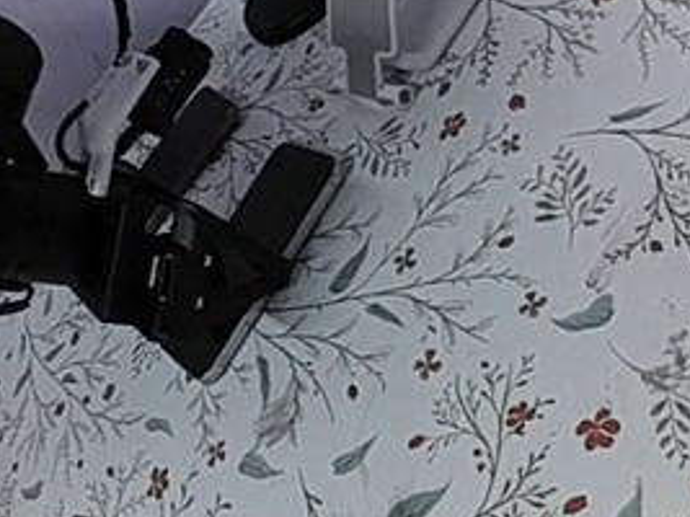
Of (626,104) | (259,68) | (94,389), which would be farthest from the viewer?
(259,68)

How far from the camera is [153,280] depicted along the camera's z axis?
16.59 inches

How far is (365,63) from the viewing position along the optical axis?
492 millimetres

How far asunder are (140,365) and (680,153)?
1.133 ft

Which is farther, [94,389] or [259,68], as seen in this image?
[259,68]

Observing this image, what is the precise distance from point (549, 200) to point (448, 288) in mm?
61

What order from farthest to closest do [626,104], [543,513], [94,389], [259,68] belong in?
[259,68] > [94,389] > [626,104] > [543,513]

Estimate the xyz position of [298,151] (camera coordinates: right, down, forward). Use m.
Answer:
(-0.028, -0.063, 0.520)

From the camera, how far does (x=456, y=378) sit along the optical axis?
37.0cm

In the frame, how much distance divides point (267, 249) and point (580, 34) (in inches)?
7.62

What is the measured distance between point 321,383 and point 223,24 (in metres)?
0.40

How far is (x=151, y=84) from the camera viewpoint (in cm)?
42.8

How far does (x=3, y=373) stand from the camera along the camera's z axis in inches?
26.14

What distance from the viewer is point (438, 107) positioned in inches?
18.51

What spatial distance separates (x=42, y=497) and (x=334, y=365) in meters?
0.25

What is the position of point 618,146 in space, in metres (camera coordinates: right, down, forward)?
(0.120, -0.048, 0.371)

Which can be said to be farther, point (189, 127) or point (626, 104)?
point (189, 127)

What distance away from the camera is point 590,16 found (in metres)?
0.42

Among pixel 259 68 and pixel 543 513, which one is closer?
pixel 543 513

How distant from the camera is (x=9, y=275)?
40.8 centimetres

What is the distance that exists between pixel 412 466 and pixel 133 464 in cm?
20.1

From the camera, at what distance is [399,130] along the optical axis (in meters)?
0.48

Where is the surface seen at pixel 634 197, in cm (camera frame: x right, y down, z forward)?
(12.0, -2.4, 35.2)
